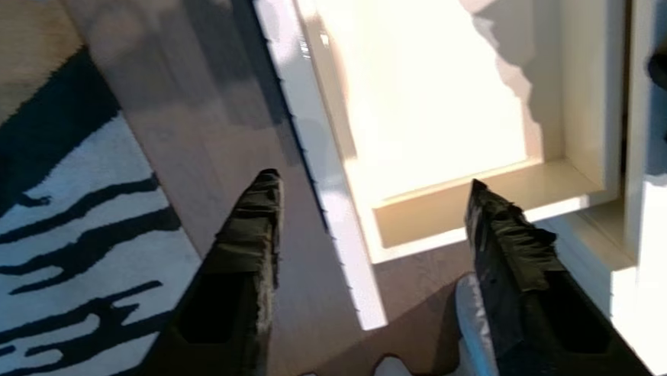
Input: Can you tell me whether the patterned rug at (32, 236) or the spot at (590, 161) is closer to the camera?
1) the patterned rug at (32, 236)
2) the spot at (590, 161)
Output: 2
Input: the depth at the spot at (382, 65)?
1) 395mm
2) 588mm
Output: 1
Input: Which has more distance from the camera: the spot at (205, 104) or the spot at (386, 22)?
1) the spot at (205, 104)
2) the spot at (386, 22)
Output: 1
